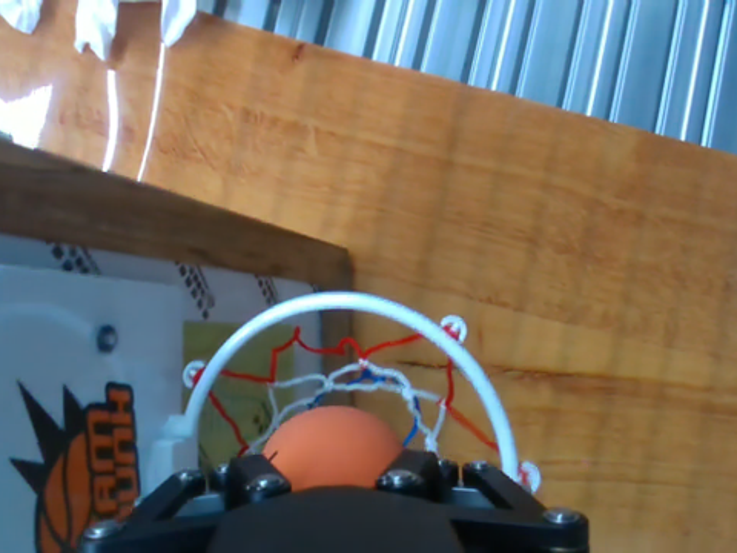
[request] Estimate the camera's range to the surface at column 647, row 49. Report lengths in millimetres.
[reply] 576 mm.
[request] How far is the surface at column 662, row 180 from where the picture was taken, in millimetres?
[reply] About 563 mm.
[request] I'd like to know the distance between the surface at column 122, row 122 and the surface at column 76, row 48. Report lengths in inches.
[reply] About 2.5 in, straight-line.
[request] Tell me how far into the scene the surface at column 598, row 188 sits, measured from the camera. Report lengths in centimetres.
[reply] Somewhere near 55.6 cm.
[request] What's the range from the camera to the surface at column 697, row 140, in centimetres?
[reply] Depth: 57.4 cm.
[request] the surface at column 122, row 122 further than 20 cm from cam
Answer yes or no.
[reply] Yes.
